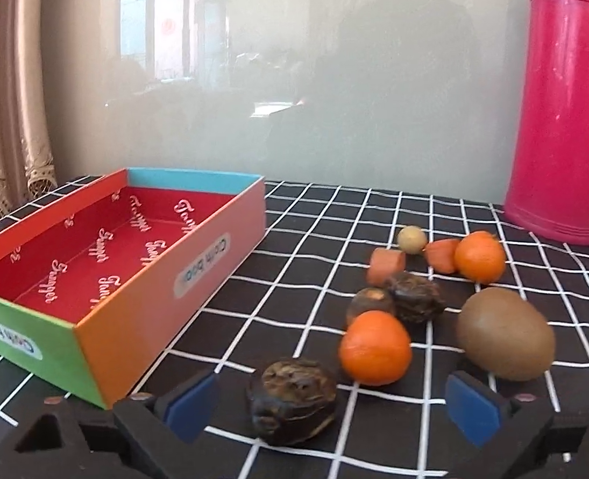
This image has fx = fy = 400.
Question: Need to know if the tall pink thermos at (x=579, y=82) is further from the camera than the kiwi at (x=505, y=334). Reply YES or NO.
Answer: YES

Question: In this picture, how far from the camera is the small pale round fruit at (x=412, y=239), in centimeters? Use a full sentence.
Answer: From where the picture was taken, the small pale round fruit at (x=412, y=239) is about 33.7 centimeters away.

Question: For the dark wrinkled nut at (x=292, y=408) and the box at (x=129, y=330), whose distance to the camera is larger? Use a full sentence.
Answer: Out of the dark wrinkled nut at (x=292, y=408) and the box at (x=129, y=330), the one further from the camera is the box.

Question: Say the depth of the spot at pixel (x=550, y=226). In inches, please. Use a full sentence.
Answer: Seen from the camera, the spot at pixel (x=550, y=226) lies at a depth of 15.0 inches.

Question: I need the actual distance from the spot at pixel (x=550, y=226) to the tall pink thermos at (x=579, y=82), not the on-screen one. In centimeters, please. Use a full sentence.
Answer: distance from the spot at pixel (x=550, y=226) to the tall pink thermos at (x=579, y=82) is roughly 16.8 centimeters

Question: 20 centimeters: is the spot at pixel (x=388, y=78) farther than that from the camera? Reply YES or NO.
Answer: YES

